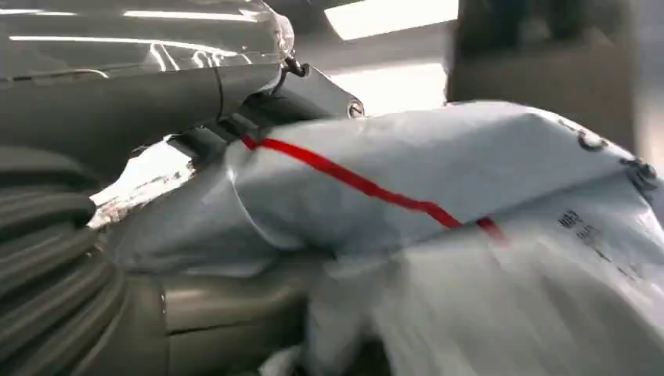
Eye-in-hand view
depth to the surface at column 510, row 88	11.9 in.
the surface at column 564, row 55 camera depth	11.5 in.
depth to the surface at column 521, row 91	11.7 in.
estimated 3D distance, the surface at column 552, row 53 to the surface at column 528, row 78	1.2 in.
the surface at column 510, row 88 to the surface at column 564, row 55 straight line	2.0 in.
the surface at column 552, row 53 distance from viewpoint	11.7 in.
the surface at column 528, row 78 distance from lens	11.8 in.
